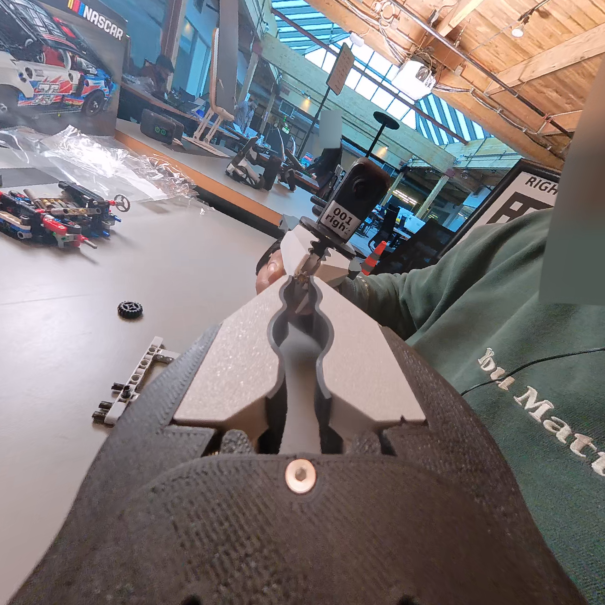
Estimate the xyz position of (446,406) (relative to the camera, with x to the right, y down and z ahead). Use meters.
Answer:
(0.039, 0.028, 0.068)

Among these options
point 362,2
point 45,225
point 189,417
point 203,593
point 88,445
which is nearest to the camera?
point 203,593

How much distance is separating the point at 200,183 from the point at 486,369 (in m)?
0.694

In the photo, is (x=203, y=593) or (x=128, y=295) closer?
(x=203, y=593)

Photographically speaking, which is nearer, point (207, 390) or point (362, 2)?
point (207, 390)

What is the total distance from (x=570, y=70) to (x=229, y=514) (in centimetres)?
566.1

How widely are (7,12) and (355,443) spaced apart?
2.185 ft

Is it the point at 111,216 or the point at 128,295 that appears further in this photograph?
the point at 111,216

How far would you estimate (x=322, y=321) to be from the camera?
10.1 centimetres

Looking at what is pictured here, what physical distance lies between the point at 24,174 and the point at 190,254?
0.852 feet

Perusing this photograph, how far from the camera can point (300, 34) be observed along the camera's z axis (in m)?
4.998

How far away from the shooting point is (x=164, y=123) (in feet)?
2.331

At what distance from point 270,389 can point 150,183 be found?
57.1cm

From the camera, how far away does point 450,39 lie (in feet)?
12.368

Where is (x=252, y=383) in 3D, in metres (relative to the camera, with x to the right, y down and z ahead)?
(-0.014, 0.023, 0.073)

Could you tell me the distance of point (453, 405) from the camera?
0.223ft

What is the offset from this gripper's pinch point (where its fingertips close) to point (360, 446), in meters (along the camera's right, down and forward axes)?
(0.013, 0.047, -0.095)

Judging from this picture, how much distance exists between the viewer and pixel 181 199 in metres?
0.599

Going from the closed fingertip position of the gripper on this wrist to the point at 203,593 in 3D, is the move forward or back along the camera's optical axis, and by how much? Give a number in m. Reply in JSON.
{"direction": "back", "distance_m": 0.115}

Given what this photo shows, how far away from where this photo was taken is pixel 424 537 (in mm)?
43

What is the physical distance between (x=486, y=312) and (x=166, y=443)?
308 millimetres

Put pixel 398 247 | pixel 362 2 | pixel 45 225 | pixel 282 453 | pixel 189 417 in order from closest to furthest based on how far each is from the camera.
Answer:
pixel 189 417
pixel 282 453
pixel 45 225
pixel 398 247
pixel 362 2

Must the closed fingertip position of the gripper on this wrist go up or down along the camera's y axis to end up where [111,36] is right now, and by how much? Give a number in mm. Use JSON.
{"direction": "up", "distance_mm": 473}

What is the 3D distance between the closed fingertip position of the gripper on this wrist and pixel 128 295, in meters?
0.228

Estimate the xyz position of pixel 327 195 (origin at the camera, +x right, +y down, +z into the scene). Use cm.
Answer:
(31.2, -133.2, 316.0)

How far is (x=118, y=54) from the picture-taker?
488mm

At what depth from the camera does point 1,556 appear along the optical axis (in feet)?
0.373
